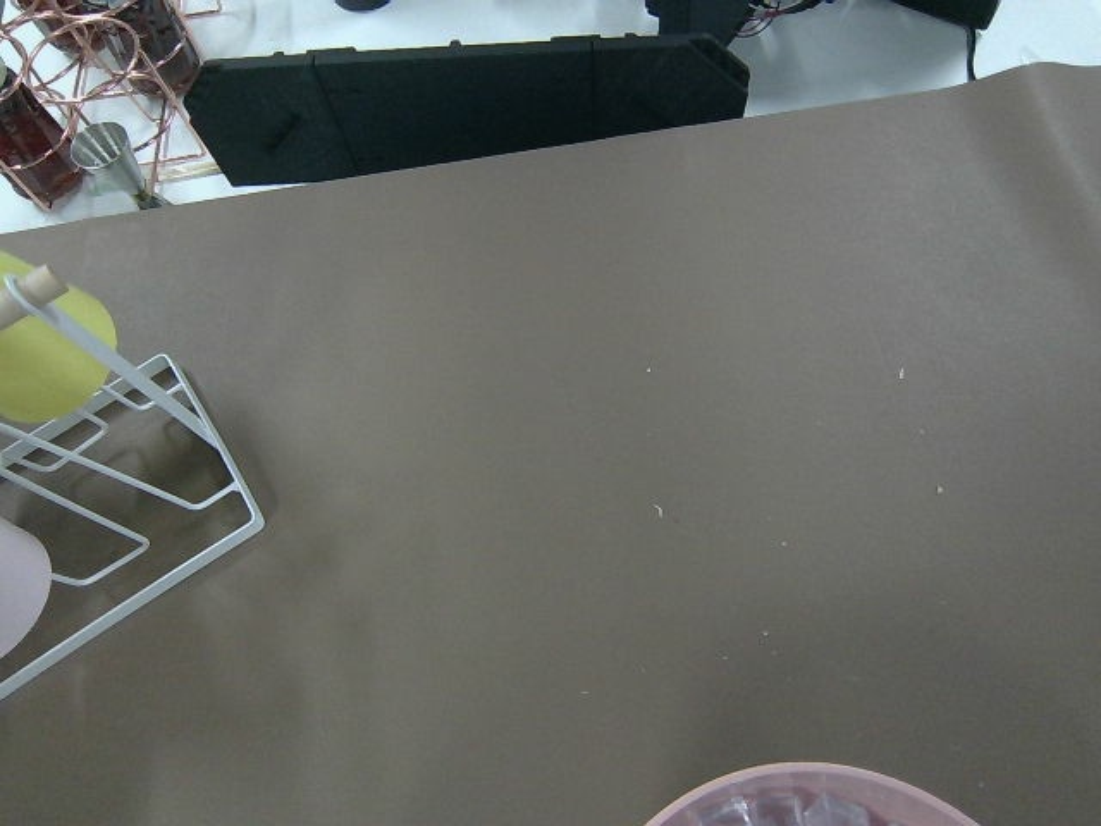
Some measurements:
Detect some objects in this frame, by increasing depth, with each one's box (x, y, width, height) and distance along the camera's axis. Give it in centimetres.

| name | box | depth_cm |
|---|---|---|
| pink bowl | [647, 762, 330, 64] | 31.4 |
| light pink cup | [0, 518, 52, 139] | 36.1 |
| yellow plate | [0, 251, 117, 172] | 38.3 |
| white wire dish rack | [0, 275, 265, 424] | 47.2 |
| metal jigger | [71, 122, 99, 88] | 56.3 |
| dark red bottle | [0, 62, 83, 144] | 62.2 |

